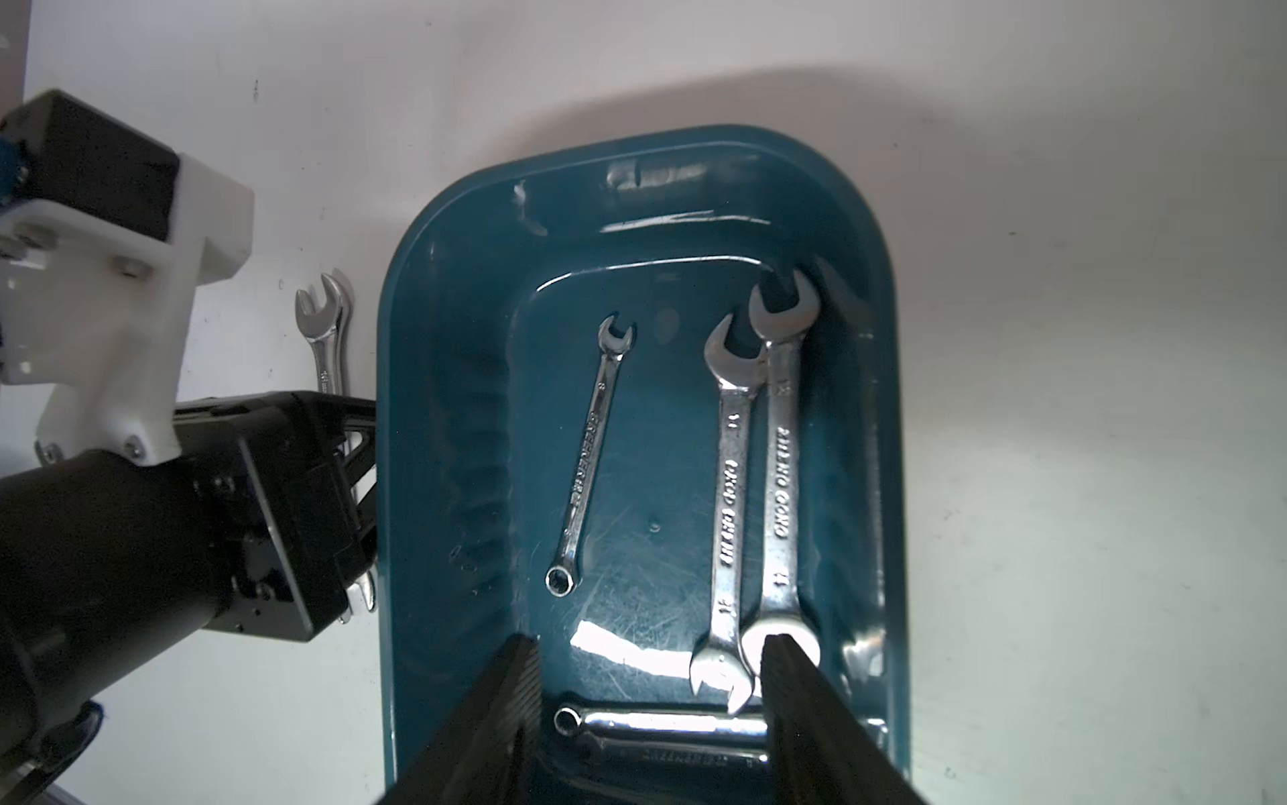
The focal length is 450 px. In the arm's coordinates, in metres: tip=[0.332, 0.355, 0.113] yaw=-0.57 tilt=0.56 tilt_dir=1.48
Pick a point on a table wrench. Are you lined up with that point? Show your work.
Table wrench: at (779, 328)
Spot straight below the gripper: (708, 537)
Offset right in the image: about 0.029 m
Offset up in the image: about 0.079 m
Image right, in the arm's axes = (cos(yaw), sin(yaw)) = (cos(-0.57), sin(-0.57)) = (0.842, -0.540)
Image up, in the arm's axes = (-sin(yaw), cos(yaw)) = (0.540, 0.842)
Move = offset right * image right + offset up * image up = 0.029 * (0.842, -0.540) + 0.079 * (0.540, 0.842) = (0.067, 0.051) m
New position = tip + move = (0.332, 0.355) + (0.067, 0.051) = (0.399, 0.406) m
Length of the move = sqrt(0.067^2 + 0.051^2) = 0.084 m
Lined up (within 0.02 m)? 0.084 >= 0.02, so no
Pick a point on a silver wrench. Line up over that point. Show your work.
Silver wrench: at (560, 577)
Spot straight below the gripper: (708, 537)
Offset right in the image: about -0.068 m
Offset up in the image: about -0.022 m
Image right, in the arm's axes = (cos(yaw), sin(yaw)) = (cos(-0.57), sin(-0.57)) = (0.842, -0.540)
Image up, in the arm's axes = (-sin(yaw), cos(yaw)) = (0.540, 0.842)
Move = offset right * image right + offset up * image up = -0.068 * (0.842, -0.540) + (-0.022) * (0.540, 0.842) = (-0.069, 0.018) m
New position = tip + move = (0.332, 0.355) + (-0.069, 0.018) = (0.263, 0.373) m
Length of the move = sqrt((-0.069)^2 + 0.018^2) = 0.071 m
Lined up before the move (within 0.02 m)? 0.071 >= 0.02, so no
